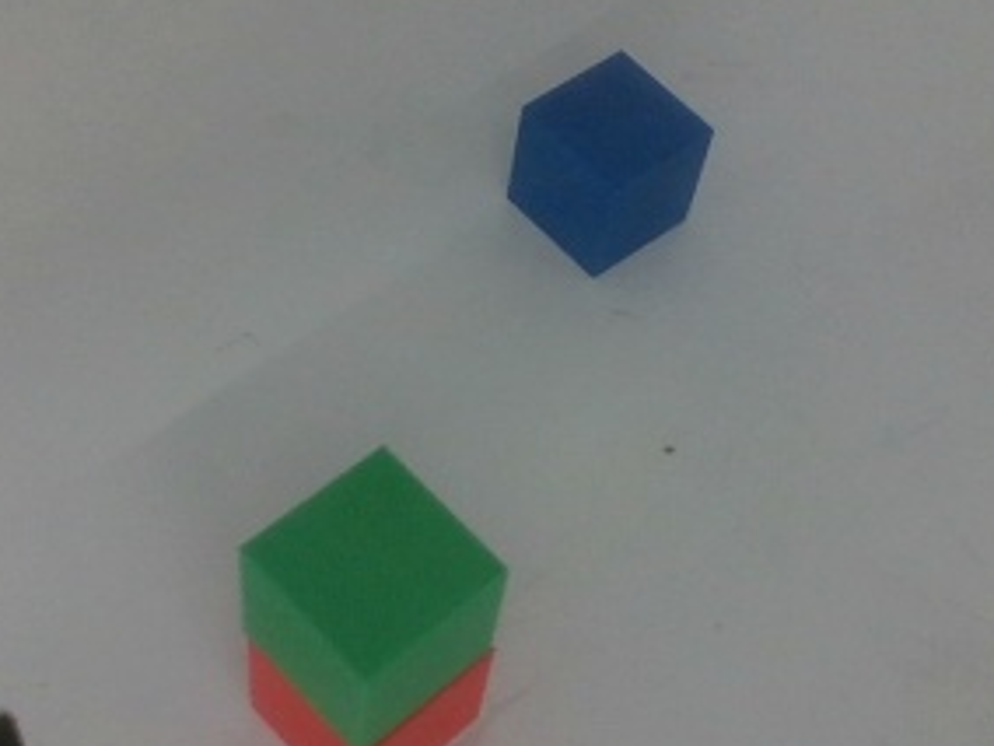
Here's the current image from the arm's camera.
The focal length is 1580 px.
For a 11 cm opening, is the blue cube narrow enough?
Answer:
yes
Give me the depth of the blue cube. I need it in centimeters. A rough figure will do.
Answer:
57
